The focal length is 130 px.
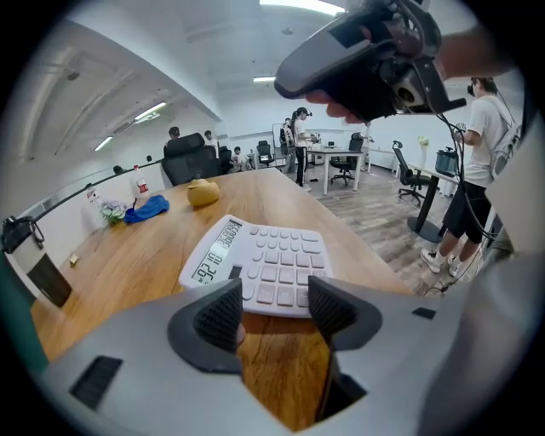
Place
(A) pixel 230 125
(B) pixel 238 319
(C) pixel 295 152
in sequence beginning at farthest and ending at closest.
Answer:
(A) pixel 230 125 → (C) pixel 295 152 → (B) pixel 238 319

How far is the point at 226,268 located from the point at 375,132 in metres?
6.044

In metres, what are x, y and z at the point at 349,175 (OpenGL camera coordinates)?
(1.722, 0.938, -2.597)

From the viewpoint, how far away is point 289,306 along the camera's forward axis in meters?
0.094

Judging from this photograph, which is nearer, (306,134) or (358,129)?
(306,134)

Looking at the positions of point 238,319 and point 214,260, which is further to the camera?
point 214,260

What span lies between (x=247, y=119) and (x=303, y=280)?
4.955 meters

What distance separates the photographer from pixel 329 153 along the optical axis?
1812 mm

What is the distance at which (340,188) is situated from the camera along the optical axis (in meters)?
2.396

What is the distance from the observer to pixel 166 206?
374 millimetres

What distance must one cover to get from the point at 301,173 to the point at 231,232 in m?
2.542

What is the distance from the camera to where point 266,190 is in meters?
0.408

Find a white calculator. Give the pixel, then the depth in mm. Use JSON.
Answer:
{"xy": [264, 264], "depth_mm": 128}

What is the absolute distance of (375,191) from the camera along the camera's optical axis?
213.0 cm

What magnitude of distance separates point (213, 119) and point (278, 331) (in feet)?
16.345

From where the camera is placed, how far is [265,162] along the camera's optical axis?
421.8 centimetres

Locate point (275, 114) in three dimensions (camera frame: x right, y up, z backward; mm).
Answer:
(68, 3524, -3726)

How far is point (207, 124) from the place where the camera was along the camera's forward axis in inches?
132.99
